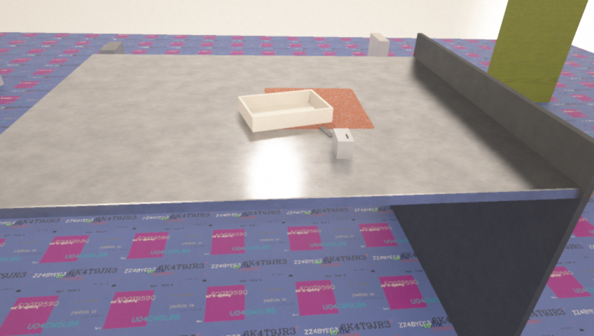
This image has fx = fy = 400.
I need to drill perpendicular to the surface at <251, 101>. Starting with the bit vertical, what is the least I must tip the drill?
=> 90°.
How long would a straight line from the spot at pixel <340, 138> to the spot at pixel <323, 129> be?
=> 15cm.
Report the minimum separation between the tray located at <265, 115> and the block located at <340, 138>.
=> 13cm.
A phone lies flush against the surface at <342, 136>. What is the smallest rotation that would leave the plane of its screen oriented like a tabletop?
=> 2°.
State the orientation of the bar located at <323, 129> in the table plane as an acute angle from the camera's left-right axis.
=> 66°.
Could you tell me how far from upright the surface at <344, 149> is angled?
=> 0°.
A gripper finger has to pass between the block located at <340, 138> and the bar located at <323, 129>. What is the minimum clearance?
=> 4cm.
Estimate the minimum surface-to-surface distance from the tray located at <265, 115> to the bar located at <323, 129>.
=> 3cm.
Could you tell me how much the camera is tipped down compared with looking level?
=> 31°.
